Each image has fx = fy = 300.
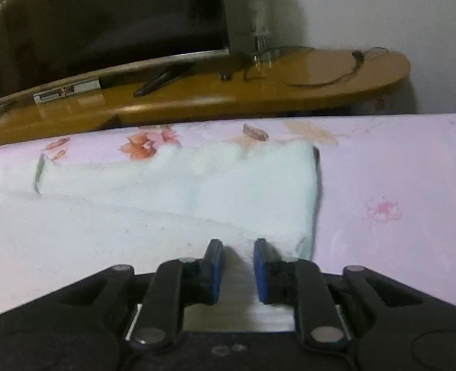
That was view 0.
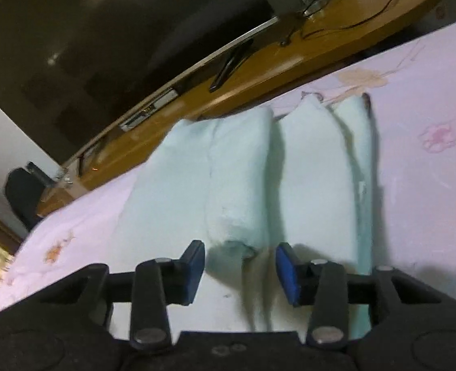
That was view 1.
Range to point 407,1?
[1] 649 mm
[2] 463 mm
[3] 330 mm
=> [2] 463 mm
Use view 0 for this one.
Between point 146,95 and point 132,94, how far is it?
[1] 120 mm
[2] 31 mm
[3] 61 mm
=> [3] 61 mm
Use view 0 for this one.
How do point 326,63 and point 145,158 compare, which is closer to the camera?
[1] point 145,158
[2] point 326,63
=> [1] point 145,158
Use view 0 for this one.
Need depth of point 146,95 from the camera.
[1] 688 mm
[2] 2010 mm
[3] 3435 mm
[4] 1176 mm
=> [1] 688 mm
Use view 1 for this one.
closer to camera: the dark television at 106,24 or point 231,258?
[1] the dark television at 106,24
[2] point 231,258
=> [2] point 231,258
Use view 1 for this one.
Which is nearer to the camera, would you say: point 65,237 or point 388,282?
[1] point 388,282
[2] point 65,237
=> [1] point 388,282
